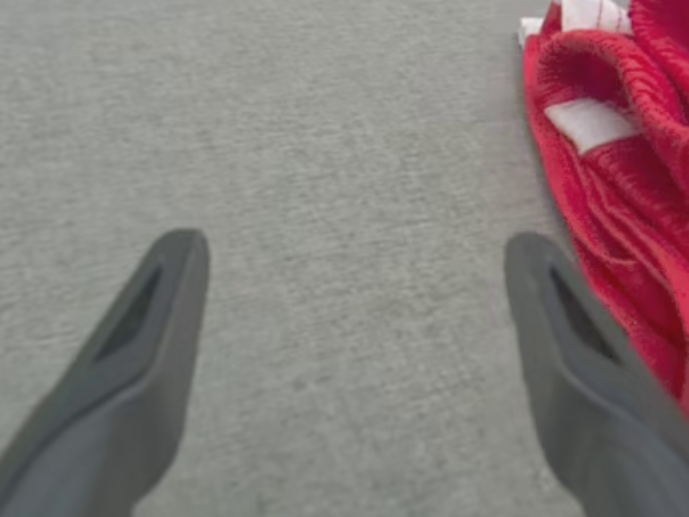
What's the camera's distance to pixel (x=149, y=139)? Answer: The depth is 18.4 centimeters.
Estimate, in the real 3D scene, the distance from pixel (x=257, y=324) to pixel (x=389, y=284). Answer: Roughly 2.8 centimeters.
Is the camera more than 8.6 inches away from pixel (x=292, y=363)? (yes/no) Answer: No
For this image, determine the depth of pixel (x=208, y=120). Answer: It's about 19.1 centimeters away.
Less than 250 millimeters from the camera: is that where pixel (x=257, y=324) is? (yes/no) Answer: Yes
